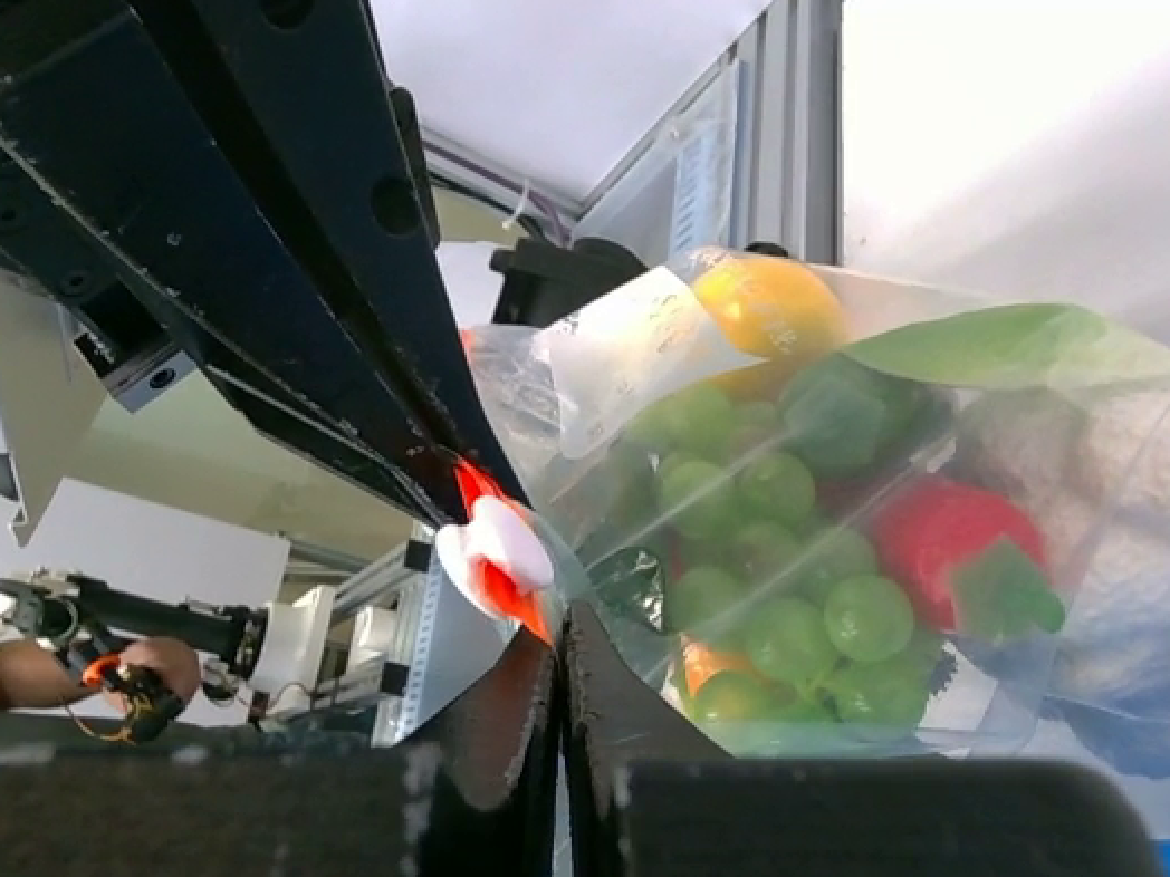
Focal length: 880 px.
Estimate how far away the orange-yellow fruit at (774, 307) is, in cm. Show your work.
Physical size: about 3.6 cm
Edge pixels: (704, 307), (840, 307)
Size in the image = 840 - 704 = 136 px
Depth = focal length * physical size / size in the image = 880 * 3.6 / 136 = 23.3 cm
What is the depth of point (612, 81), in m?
0.658
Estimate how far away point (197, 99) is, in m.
0.114
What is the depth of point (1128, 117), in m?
0.319
